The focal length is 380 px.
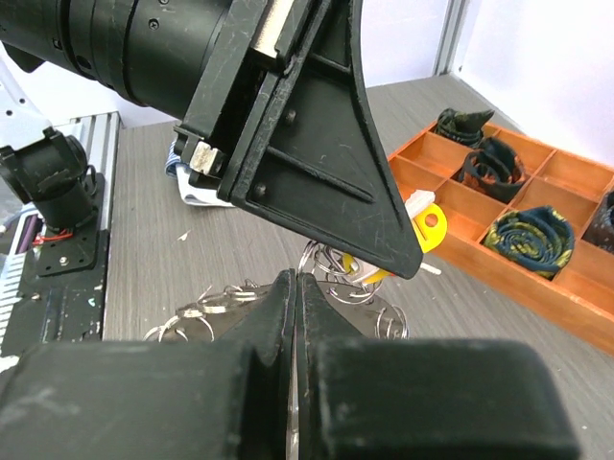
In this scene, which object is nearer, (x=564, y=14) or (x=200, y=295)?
(x=200, y=295)

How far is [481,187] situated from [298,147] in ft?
1.344

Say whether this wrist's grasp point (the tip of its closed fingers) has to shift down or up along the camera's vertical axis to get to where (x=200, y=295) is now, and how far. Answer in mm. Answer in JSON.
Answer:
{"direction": "down", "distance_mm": 56}

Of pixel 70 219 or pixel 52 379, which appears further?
pixel 70 219

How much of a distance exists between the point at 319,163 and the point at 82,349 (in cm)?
12.4

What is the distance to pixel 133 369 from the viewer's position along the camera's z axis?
0.033 metres

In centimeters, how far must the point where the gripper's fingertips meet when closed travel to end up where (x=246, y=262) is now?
34.4

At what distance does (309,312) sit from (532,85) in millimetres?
756

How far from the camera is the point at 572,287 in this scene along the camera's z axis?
44.1cm

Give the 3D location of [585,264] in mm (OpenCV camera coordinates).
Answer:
(335, 35, 440)

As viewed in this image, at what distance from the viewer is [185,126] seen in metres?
0.121

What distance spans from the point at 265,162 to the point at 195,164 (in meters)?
0.033

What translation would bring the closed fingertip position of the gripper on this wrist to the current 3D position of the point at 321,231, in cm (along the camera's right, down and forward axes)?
(1.0, -1.9, 0.1)

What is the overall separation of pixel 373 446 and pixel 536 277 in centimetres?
44.4

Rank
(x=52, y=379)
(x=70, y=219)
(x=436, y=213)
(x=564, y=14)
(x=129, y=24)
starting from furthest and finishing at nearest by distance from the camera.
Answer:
(x=564, y=14)
(x=70, y=219)
(x=436, y=213)
(x=129, y=24)
(x=52, y=379)

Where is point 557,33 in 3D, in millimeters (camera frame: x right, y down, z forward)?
(413, -325, 602)

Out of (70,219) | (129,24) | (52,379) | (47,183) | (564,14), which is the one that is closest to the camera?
(52,379)

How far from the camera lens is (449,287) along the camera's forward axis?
450mm

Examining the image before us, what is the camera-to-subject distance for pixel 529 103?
2.240 feet

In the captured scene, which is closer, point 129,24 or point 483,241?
point 129,24

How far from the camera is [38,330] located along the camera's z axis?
1.385ft

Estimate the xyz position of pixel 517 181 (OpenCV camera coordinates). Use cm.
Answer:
(27.1, -6.6, 47.0)

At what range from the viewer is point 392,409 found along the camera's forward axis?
3.1cm

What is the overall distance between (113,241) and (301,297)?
0.481 meters

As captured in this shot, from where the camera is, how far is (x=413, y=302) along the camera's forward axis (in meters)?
0.438

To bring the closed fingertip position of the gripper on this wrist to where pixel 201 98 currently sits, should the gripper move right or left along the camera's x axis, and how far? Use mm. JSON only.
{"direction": "left", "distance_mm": 30}

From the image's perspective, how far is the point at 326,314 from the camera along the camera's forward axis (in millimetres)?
98
